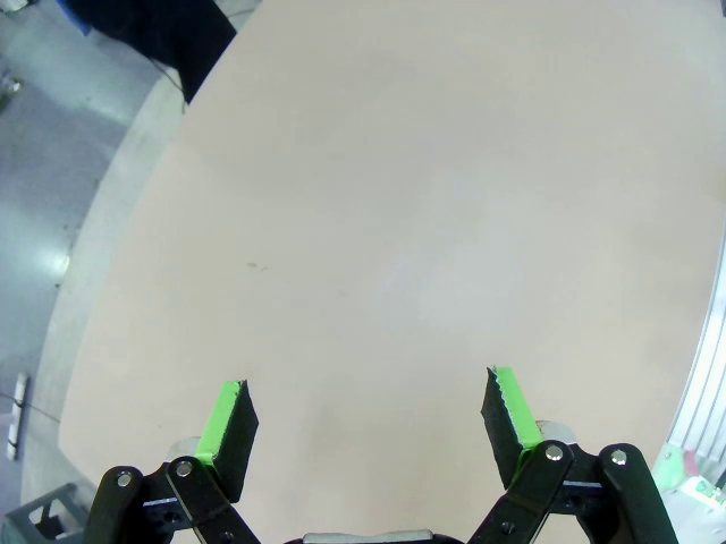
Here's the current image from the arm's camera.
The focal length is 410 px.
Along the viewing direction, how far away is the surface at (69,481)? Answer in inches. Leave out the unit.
49.0
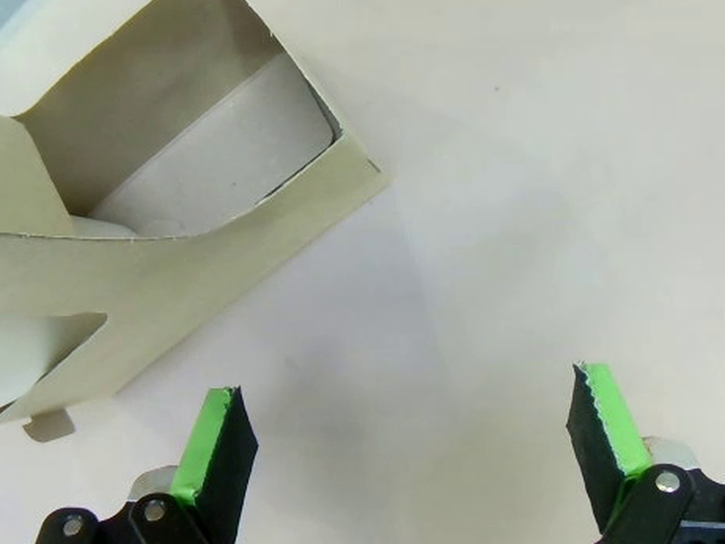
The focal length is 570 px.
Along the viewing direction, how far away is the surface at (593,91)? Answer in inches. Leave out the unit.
9.0
